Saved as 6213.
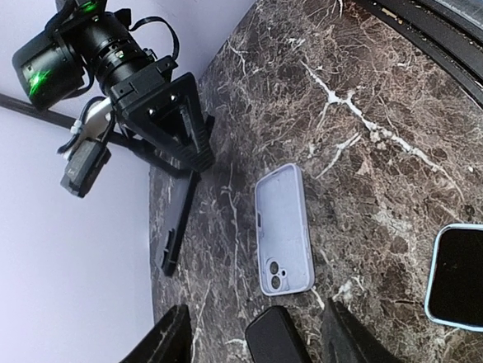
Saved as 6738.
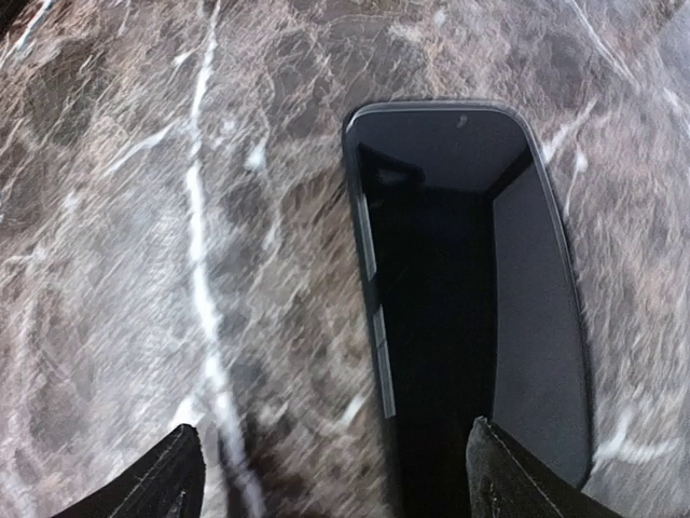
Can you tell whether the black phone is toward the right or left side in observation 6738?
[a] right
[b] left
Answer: [a] right
